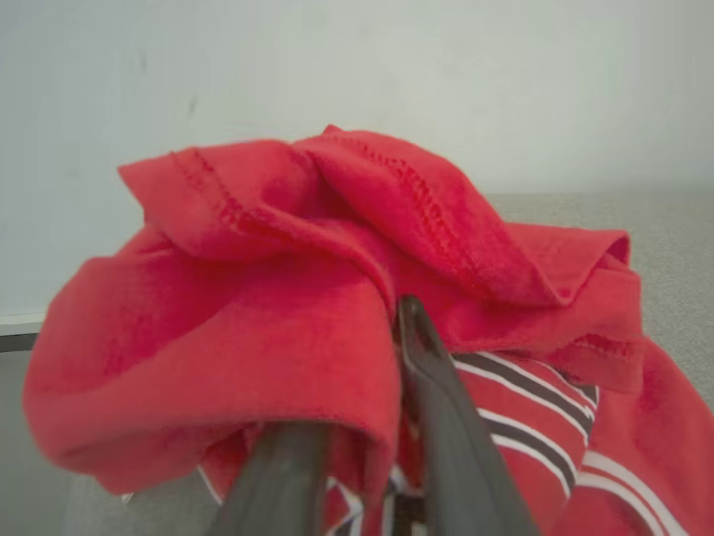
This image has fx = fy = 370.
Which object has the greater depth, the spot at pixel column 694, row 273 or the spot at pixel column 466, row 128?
The spot at pixel column 466, row 128 is further away.
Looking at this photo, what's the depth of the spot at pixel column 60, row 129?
The camera is 34.6 centimetres from the spot at pixel column 60, row 129.
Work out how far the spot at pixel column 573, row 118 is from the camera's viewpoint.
That's 38.3 centimetres.
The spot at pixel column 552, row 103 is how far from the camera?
About 37.2 centimetres from the camera.
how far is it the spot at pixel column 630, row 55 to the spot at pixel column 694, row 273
That's roughly 25.1 centimetres.
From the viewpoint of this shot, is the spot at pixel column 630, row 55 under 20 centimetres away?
No.
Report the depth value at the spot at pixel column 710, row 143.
Around 41.4 centimetres.
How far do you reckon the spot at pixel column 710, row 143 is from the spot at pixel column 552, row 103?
I get 24.7 centimetres.
